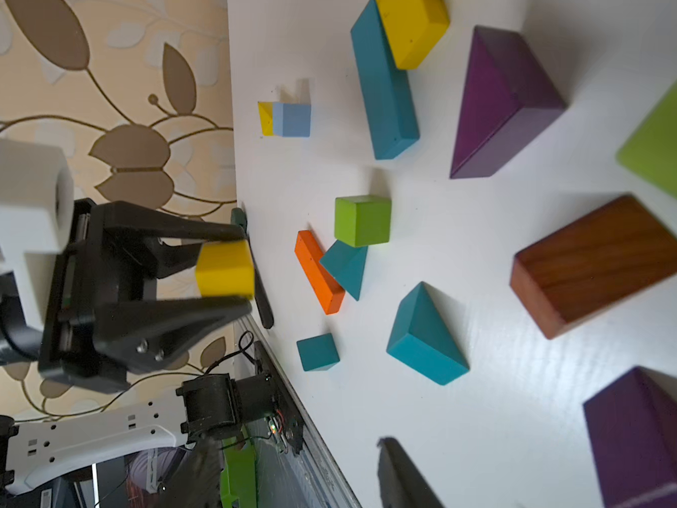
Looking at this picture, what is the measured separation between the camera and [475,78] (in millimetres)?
149

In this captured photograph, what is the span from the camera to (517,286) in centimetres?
15.9

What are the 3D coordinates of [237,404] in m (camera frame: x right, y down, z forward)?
(-0.157, 0.217, 0.498)

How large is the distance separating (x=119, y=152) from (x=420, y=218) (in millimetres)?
621

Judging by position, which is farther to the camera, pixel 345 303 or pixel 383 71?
pixel 345 303

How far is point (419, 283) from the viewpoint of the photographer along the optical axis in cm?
22.7

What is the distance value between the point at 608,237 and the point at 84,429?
55.1 cm

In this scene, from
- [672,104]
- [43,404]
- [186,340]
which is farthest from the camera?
[43,404]

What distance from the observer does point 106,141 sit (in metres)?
0.582

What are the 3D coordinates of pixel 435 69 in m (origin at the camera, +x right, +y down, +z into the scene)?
(0.052, -0.094, 0.199)

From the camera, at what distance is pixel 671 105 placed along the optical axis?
0.331 ft

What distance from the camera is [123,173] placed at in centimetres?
61.1

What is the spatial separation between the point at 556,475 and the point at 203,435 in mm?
444

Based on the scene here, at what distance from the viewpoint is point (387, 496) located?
0.086m

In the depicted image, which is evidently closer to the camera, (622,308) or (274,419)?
(622,308)

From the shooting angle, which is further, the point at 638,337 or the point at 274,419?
the point at 274,419

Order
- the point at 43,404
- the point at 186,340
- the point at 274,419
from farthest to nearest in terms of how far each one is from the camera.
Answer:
1. the point at 43,404
2. the point at 274,419
3. the point at 186,340

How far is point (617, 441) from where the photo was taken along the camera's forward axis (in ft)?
0.436

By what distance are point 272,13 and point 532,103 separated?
0.325 metres

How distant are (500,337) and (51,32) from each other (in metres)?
0.736

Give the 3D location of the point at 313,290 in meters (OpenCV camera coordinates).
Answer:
(-0.027, 0.034, 0.346)

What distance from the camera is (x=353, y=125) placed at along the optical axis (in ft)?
0.874

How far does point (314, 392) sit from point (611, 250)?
0.341 metres
